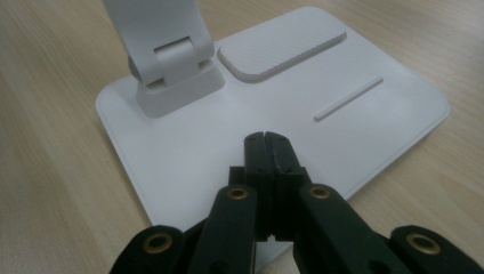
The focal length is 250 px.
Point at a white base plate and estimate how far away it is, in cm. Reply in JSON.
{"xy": [178, 150], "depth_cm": 11.8}
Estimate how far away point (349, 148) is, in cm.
12.2
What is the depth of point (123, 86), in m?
0.136
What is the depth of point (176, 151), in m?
0.118
